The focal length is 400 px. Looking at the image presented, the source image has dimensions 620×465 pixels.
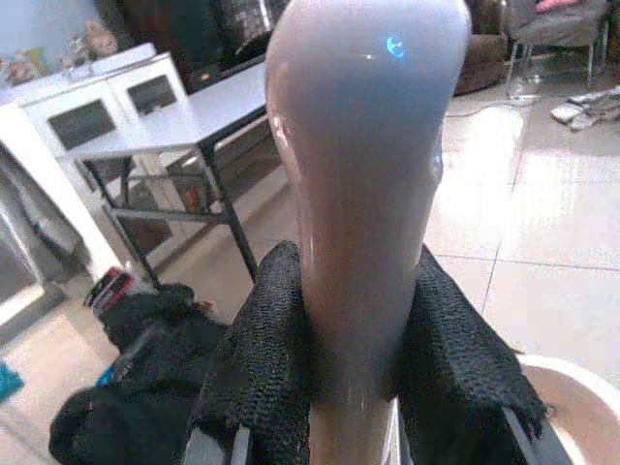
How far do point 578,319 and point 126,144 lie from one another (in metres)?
1.189

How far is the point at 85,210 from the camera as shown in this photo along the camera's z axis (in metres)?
1.418

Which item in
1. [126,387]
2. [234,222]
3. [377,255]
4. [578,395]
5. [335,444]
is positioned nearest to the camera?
[377,255]

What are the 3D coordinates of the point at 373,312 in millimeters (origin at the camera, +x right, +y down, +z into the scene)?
(9, 12, 64)

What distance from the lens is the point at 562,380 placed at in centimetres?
45.0

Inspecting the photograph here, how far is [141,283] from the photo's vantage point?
1071 millimetres

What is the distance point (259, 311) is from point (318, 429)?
0.108ft

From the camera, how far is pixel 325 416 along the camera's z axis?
0.078 meters

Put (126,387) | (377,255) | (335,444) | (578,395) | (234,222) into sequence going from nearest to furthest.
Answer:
1. (377,255)
2. (335,444)
3. (578,395)
4. (126,387)
5. (234,222)

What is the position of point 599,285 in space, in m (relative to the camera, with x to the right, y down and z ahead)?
(0.734, 0.131, 1.021)

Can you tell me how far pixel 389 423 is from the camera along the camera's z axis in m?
0.089

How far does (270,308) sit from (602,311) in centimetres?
114.2

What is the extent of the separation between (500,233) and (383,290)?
1.376 m

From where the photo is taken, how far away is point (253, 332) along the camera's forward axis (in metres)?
0.063

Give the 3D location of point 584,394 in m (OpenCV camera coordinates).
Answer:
(0.293, 0.173, 0.430)

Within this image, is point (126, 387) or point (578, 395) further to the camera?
point (126, 387)

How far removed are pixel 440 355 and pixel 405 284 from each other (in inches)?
0.46

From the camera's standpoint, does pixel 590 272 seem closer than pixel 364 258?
No

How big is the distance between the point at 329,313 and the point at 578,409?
20.18 inches

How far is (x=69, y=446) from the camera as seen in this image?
66.5 cm

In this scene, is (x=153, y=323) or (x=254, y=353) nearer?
(x=254, y=353)

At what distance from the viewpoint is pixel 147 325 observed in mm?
985

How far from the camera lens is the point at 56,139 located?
52.84 inches
